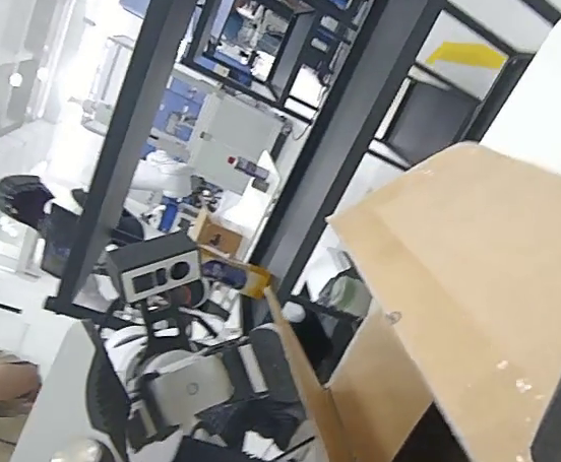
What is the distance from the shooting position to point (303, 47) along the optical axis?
5.606 feet

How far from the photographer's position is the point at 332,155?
2.858 feet

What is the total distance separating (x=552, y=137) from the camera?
501mm

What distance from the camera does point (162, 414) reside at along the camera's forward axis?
36.3 centimetres

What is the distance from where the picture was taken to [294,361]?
345mm

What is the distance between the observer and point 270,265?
0.986m

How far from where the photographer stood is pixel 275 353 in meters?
0.353

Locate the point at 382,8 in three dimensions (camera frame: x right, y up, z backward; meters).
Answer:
(0.198, 0.443, -1.013)

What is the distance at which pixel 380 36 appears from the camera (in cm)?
93.3

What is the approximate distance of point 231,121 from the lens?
131.62 inches
